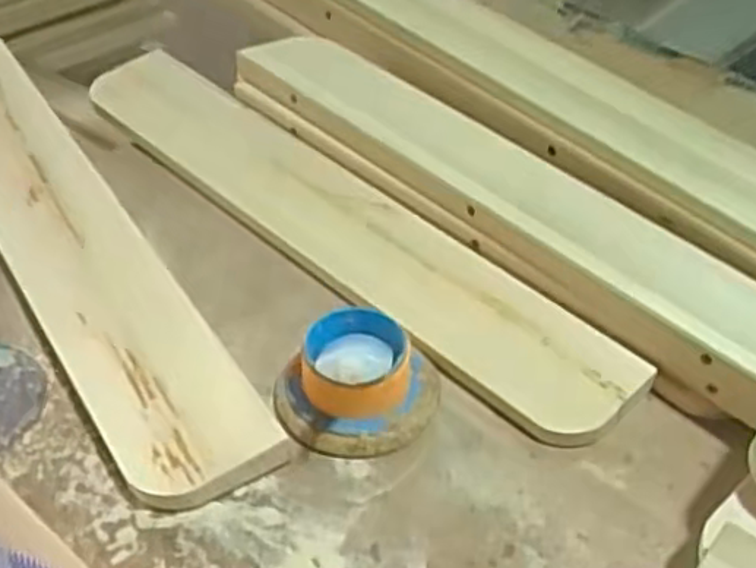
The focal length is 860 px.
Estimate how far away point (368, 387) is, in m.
0.558
